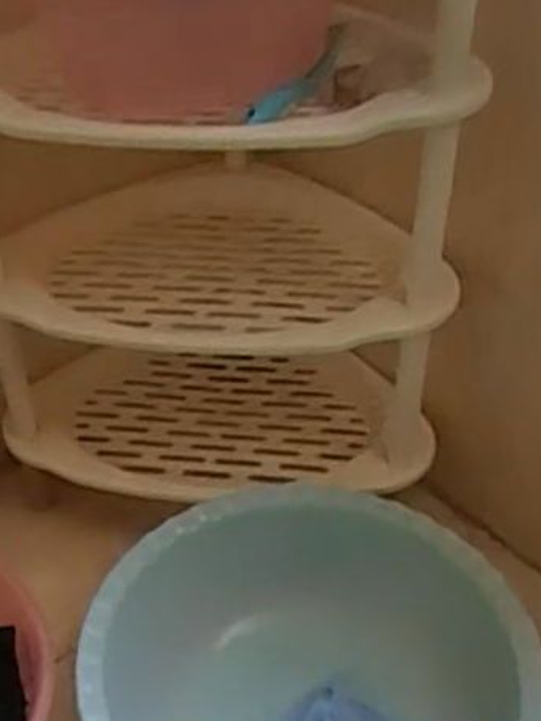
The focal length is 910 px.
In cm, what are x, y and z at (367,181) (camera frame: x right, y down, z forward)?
(10.7, -19.9, 104.3)

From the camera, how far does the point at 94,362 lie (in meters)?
1.081

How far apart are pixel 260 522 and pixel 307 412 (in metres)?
0.220

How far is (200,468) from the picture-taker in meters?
0.996

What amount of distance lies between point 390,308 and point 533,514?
28.2 cm

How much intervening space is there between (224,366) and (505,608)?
453mm

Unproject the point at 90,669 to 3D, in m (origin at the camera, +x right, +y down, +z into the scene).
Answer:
(-0.149, 0.255, 0.733)

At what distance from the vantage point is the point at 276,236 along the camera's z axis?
1006 millimetres

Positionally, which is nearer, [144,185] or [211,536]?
[211,536]

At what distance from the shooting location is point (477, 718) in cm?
83.1

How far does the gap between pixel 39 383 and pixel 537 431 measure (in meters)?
0.548

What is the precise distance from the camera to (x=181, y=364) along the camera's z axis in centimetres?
110.1

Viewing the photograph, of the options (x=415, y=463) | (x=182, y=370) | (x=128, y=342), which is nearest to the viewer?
(x=128, y=342)

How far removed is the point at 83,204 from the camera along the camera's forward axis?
99.6 centimetres

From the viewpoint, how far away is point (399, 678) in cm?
85.6

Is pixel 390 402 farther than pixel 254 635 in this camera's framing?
Yes

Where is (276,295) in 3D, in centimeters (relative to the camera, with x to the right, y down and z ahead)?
(0.5, -6.4, 92.4)

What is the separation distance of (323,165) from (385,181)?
2.80 inches

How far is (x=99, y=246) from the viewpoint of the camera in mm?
982

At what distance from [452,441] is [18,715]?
0.510m

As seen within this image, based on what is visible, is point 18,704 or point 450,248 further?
point 450,248

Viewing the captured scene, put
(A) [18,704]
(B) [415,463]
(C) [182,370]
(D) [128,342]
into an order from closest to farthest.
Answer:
(A) [18,704], (D) [128,342], (B) [415,463], (C) [182,370]

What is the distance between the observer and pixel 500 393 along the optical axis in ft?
3.002
